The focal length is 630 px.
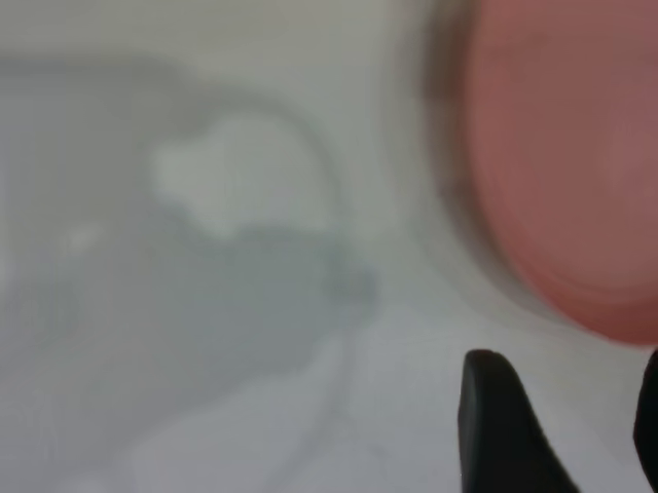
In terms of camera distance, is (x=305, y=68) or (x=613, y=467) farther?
(x=613, y=467)

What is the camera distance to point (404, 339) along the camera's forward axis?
237 millimetres

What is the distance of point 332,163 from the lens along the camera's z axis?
219 millimetres

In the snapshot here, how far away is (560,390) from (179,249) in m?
0.170

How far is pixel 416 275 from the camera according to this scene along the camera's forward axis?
0.236m

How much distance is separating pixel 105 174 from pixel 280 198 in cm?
5.6

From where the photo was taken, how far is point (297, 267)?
0.219 meters

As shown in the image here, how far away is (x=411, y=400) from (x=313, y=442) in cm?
4.1

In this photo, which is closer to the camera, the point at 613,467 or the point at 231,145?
the point at 231,145

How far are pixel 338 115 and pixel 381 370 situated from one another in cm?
9.5

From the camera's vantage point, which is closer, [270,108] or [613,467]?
[270,108]

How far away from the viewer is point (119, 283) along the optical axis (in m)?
0.199

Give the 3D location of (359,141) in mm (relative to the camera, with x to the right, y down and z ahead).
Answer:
(8, -40, 222)

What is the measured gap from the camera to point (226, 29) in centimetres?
20.2

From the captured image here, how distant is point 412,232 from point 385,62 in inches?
2.43

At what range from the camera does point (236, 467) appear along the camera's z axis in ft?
0.720

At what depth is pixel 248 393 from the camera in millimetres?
218

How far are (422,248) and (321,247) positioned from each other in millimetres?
40

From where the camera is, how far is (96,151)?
0.633 ft

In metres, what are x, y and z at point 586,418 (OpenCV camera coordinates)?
(0.108, 0.072, 0.274)

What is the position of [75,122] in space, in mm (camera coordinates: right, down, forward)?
(-78, -39, 190)
